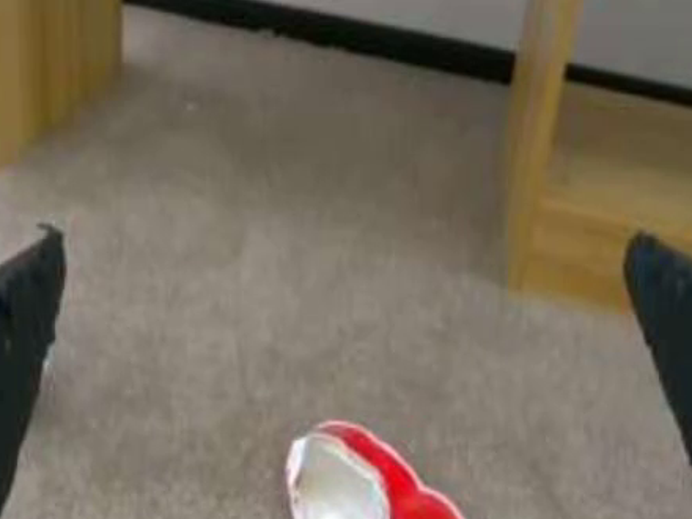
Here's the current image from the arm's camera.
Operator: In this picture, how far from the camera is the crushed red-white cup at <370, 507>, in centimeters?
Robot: About 58 centimeters from the camera.
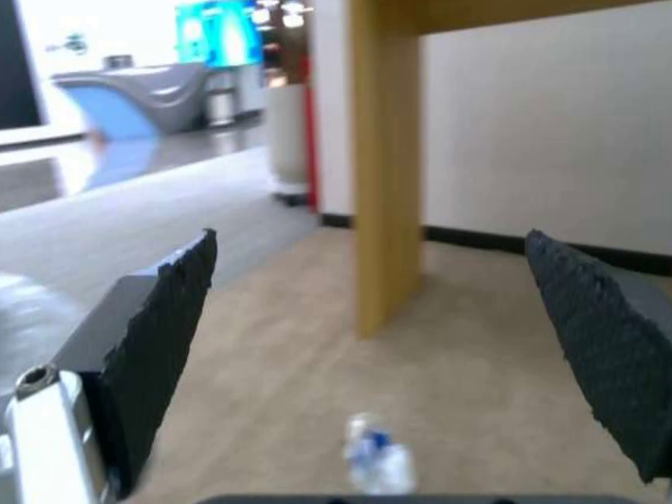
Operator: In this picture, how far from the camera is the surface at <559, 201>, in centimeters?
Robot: About 129 centimeters from the camera.
